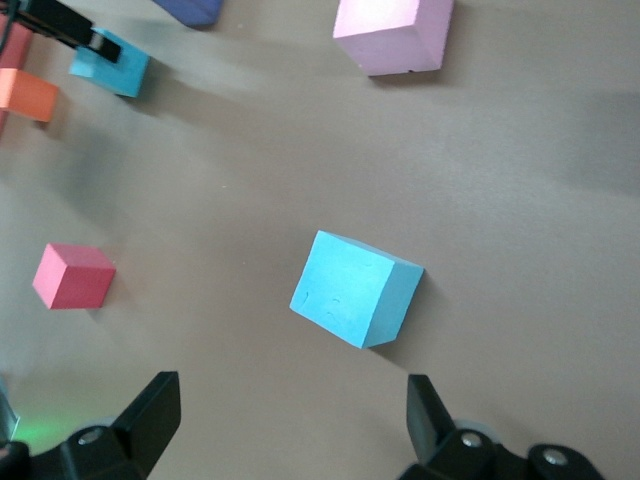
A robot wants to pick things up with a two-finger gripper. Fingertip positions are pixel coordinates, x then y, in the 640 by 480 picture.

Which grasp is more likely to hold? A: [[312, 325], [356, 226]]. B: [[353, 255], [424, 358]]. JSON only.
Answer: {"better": "A", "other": "finger_hits_object"}

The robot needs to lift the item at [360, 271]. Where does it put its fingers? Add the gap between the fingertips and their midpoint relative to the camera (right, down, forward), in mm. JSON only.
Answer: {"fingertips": [[357, 230], [364, 353]], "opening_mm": 90, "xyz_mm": [28, 35, 283]}

